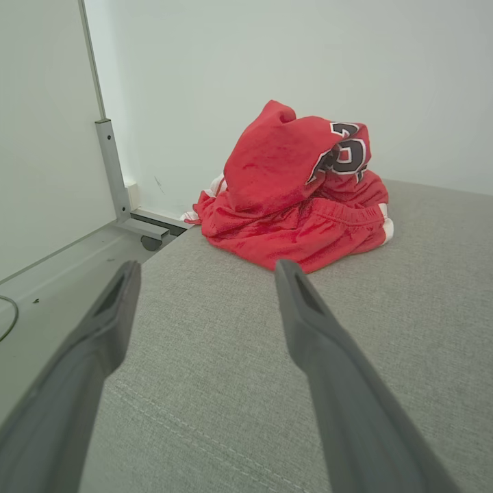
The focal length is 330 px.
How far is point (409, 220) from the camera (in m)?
0.371
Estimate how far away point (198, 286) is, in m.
0.327
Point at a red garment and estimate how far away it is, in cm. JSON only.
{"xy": [299, 209], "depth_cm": 34.2}
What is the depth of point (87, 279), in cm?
96.0
